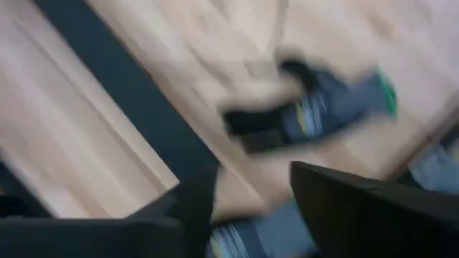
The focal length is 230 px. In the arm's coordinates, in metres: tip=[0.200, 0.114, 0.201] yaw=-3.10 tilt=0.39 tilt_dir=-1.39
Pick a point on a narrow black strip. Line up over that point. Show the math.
Narrow black strip: pixel (158, 122)
Spot straight below the gripper: (246, 148)
Error right in the image ≈ -0.123 m
Error up in the image ≈ 0.035 m
Image right, in the arm's axes = (cos(yaw), sin(yaw)) = (cos(-3.10), sin(-3.10)) = (-0.999, -0.042)
Image up, in the arm's axes = (-sin(yaw), cos(yaw)) = (0.042, -0.999)
Move = error right × image right + error up × image up = -0.123 × (-0.999, -0.042) + 0.035 × (0.042, -0.999) = (0.124, -0.030) m
New position = tip + move = (0.200, 0.114) + (0.124, -0.030) = (0.324, 0.084) m
Distance to move = √(0.124² + (-0.030)²) = 0.128 m
Lined up already (within 0.02 m)? 0.128 ≥ 0.02, so no
